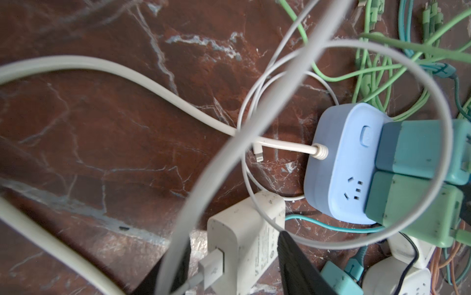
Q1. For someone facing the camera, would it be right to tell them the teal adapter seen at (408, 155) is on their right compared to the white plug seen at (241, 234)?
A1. No

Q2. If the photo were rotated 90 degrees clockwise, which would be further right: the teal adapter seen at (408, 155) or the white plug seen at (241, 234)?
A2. The teal adapter

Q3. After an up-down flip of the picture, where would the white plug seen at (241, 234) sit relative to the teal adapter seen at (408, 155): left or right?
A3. Left

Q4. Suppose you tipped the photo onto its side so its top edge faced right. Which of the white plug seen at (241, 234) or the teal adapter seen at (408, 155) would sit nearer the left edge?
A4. The white plug

